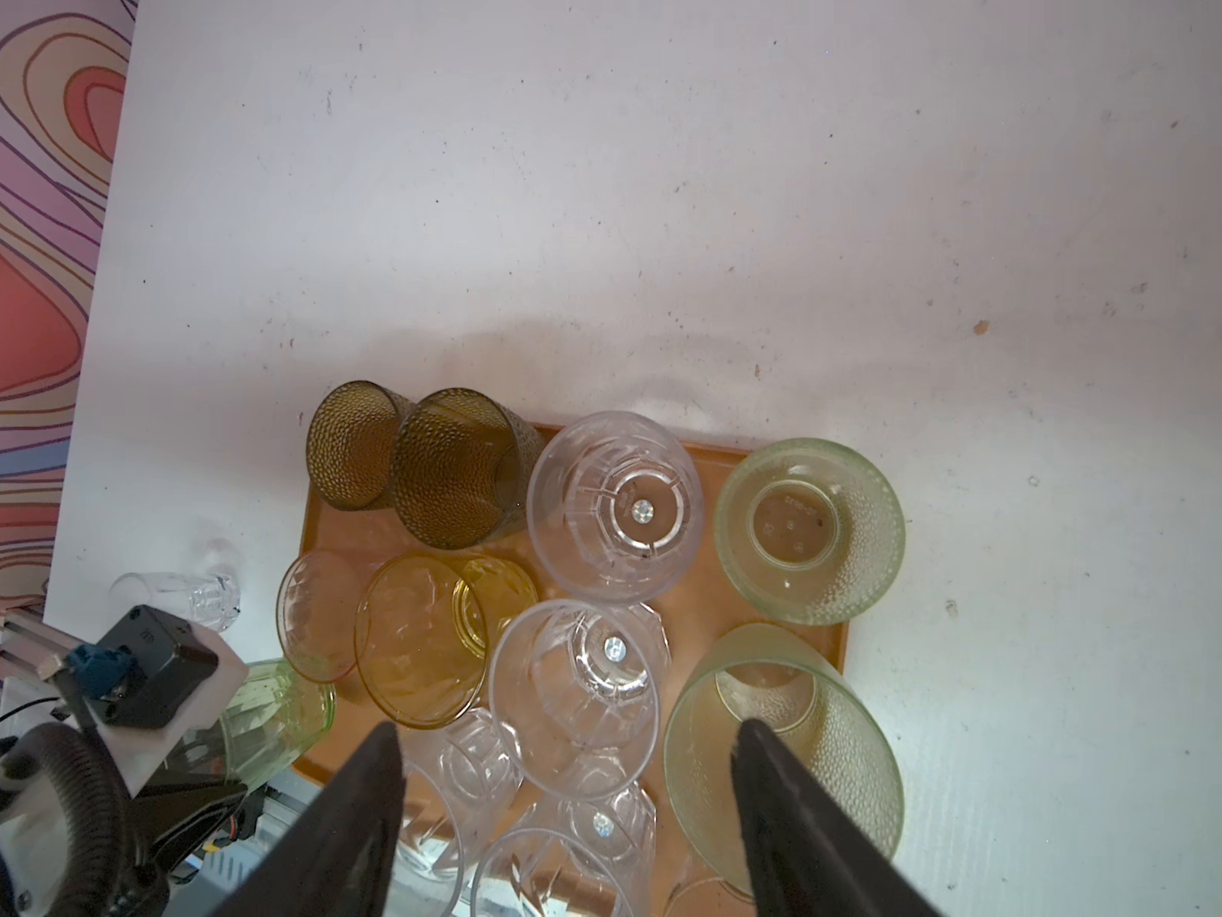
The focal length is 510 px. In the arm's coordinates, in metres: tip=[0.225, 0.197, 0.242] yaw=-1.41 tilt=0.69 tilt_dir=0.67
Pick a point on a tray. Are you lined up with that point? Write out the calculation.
Tray: pixel (704, 606)
Where the gripper would land if it went straight down: (698, 593)
Offset right in the image ≈ 0.004 m
Offset up in the image ≈ -0.007 m
Image right, in the arm's axes = (cos(yaw), sin(yaw)) = (cos(-1.41), sin(-1.41)) = (0.160, -0.987)
Image up, in the arm's axes = (-sin(yaw), cos(yaw)) = (0.987, 0.160)
Move = offset right × image right + offset up × image up = 0.004 × (0.160, -0.987) + (-0.007) × (0.987, 0.160) = (-0.006, -0.005) m
Target = tip + move = (0.225, 0.197) + (-0.006, -0.005) = (0.219, 0.192) m
Distance to move = √((-0.006)² + (-0.005)²) = 0.008 m
Lined up (within 0.02 m)? 0.008 < 0.02, so yes
